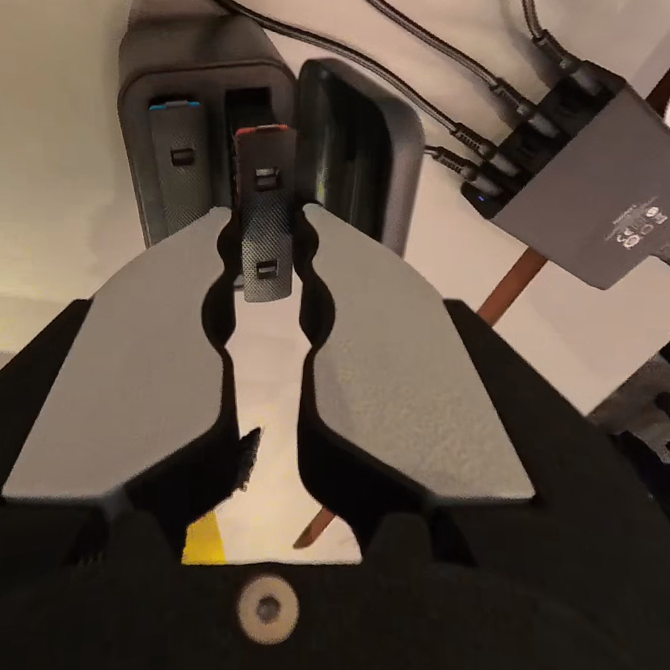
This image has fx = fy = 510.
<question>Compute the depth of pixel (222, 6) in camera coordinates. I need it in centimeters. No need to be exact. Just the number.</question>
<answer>14</answer>
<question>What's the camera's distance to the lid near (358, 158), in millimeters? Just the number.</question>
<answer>127</answer>
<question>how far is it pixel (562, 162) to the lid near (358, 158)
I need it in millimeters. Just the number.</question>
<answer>117</answer>
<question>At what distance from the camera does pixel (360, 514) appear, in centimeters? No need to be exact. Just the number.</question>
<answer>8</answer>
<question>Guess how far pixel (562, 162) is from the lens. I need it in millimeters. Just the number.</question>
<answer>207</answer>
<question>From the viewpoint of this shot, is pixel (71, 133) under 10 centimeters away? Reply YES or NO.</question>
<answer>NO</answer>
